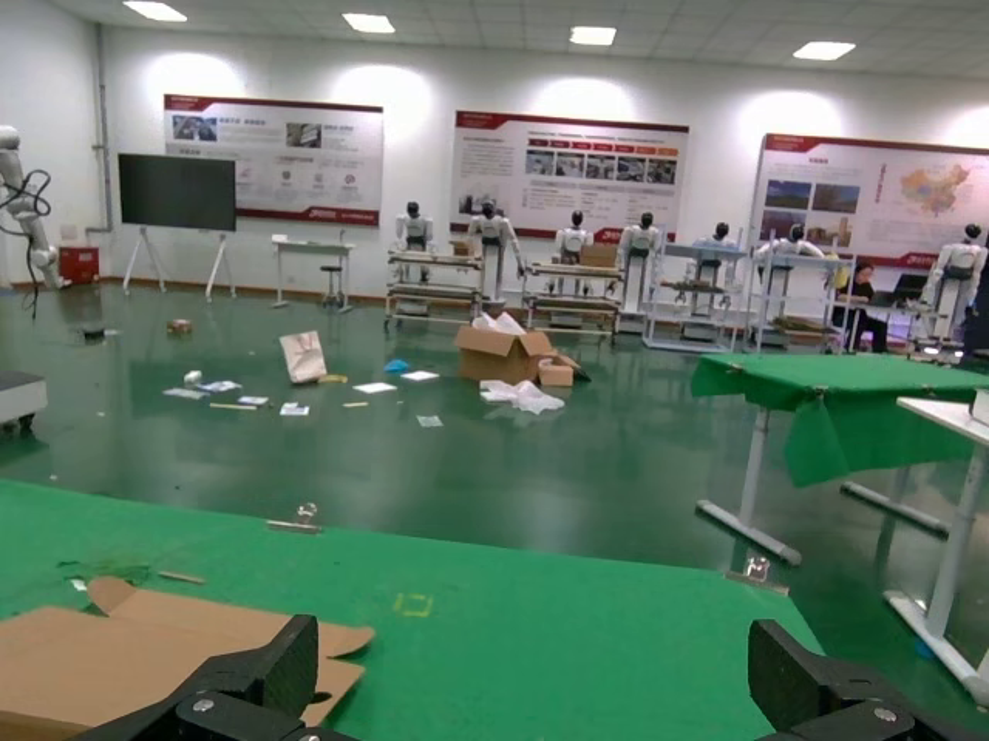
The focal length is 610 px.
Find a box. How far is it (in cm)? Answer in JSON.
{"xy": [492, 355], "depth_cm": 455.3}
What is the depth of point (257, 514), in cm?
248.2
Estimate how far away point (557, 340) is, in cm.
611.3
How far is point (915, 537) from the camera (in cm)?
260.7
